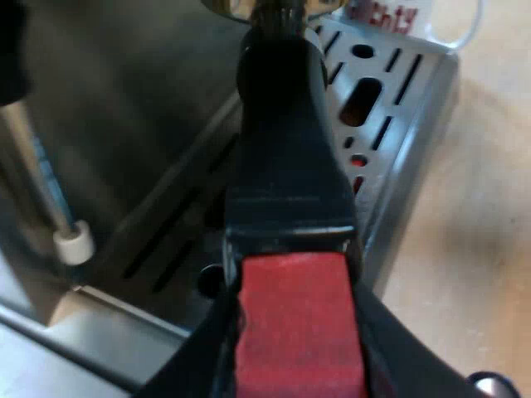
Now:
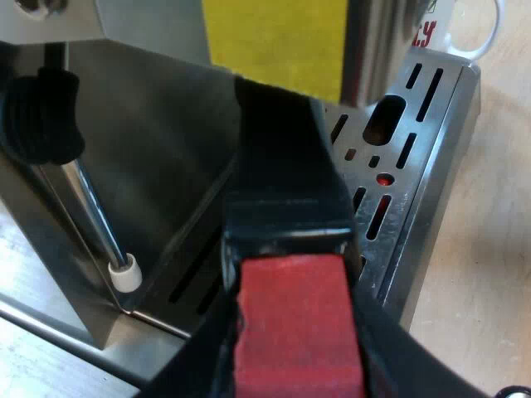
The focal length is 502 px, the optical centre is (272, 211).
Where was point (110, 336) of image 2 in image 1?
[56, 313]
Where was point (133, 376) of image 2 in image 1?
[80, 354]
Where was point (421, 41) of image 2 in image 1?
[402, 29]
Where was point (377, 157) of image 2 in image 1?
[352, 138]
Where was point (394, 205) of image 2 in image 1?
[367, 186]
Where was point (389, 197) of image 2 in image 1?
[362, 178]
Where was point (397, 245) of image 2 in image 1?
[367, 227]
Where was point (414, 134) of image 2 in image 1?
[390, 117]
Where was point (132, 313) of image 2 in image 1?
[81, 288]
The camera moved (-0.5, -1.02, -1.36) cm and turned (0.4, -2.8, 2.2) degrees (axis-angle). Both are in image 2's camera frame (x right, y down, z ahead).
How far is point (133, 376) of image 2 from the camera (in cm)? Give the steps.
Same point in image 1: (80, 354)
Lens distortion: small
Without the rotation = (80, 354) rotated by (-0.4, 2.8, -2.2) degrees = (113, 362)
Disparity in x = 113 - 133 = -20 px
Pixels from centre = 113 - 272 = -159 px
Depth = (focal length × move right - pixels from centre × move ahead) / disparity = (502 × (-0.5) - (-159) × (-1.36)) / (-20) = (-251 - 216.24) / (-20) = -467.24 / (-20) = 23.4 cm
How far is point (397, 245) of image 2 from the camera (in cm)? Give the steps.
Same point in image 1: (367, 227)
Lens distortion: small
Without the rotation = (367, 227) rotated by (-0.4, 2.8, -2.2) degrees = (393, 227)
Disparity in y = 227 - 245 = -18 px
Pixels from centre = 227 - 211 = 16 px
Depth = (focal length × move down - pixels from centre × move ahead) / disparity = (502 × (-1.02) - 16 × (-1.36)) / (-18) = (-512.04 - (-21.76)) / (-18) = -490.28 / (-18) = 27.2 cm
